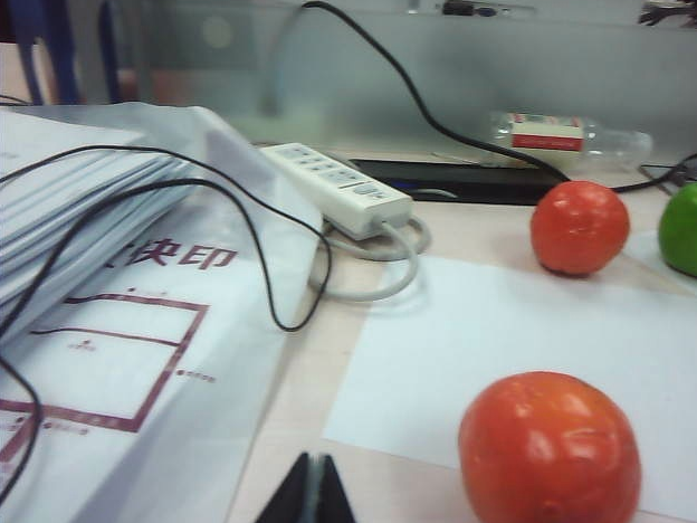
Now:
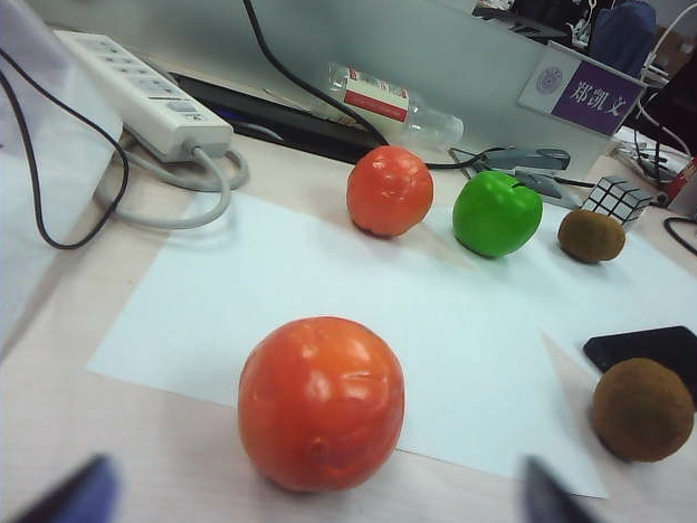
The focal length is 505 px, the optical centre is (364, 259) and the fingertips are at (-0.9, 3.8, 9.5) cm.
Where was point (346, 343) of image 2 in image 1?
[562, 399]
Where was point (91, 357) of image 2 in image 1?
[324, 425]
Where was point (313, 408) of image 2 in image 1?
[538, 470]
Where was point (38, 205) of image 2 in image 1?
[270, 297]
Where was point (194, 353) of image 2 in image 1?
[410, 416]
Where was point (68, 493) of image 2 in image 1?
out of view
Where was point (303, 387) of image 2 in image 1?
[523, 448]
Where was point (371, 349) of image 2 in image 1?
[590, 403]
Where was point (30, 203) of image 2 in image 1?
[264, 297]
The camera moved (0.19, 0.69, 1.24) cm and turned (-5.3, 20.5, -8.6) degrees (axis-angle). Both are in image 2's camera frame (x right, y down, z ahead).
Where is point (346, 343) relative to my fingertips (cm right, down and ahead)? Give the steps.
In image 1: (562, 399)
Lens distortion: small, but there's too little parallax to triangulate reliably
Depth by eye ≈ 21.9 cm
Right of the camera = (x - centre x) · depth / focal length = (346 - 364) · 21.9 / 505 = -0.8 cm
Down from the camera = (y - centre y) · depth / focal length = (343 - 259) · 21.9 / 505 = 3.6 cm
From the fingertips = (right, down, depth) - fingertips = (-0.8, 3.6, 21.9) - (-0.9, 3.8, 9.5) = (0.1, -0.2, 12.4) cm
Would the fingertips close on that exact spot? no
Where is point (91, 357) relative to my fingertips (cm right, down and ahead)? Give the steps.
In image 1: (324, 425)
Lens distortion: small, but there's too little parallax to triangulate reliably
Depth by eye ≈ 25.1 cm
Right of the camera = (x - centre x) · depth / focal length = (91 - 364) · 25.1 / 505 = -13.6 cm
Down from the camera = (y - centre y) · depth / focal length = (357 - 259) · 25.1 / 505 = 4.9 cm
From the fingertips = (right, down, depth) - fingertips = (-13.6, 4.9, 25.1) - (-0.9, 3.8, 9.5) = (-12.7, 1.1, 15.6) cm
Would the fingertips close on that exact spot? no
